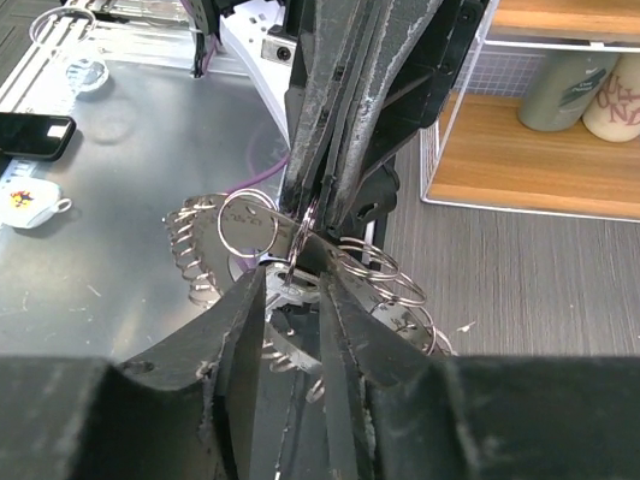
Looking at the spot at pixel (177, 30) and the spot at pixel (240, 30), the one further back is the spot at pixel (177, 30).
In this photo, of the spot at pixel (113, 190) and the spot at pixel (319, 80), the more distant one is the spot at pixel (113, 190).
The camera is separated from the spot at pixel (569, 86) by 57.5 cm.
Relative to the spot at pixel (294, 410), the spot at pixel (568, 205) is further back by 11.8 cm.
